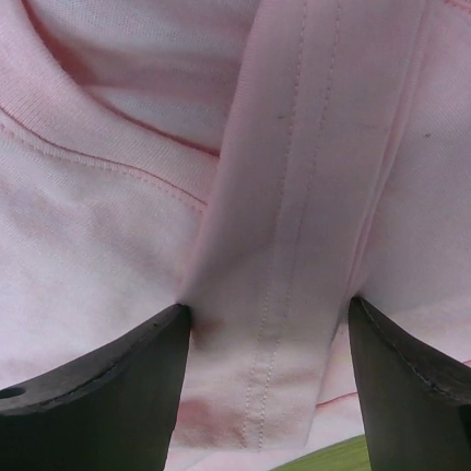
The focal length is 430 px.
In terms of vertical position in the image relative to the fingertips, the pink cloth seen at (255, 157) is further up.
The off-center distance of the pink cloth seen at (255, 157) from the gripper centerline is 0.2 cm left.
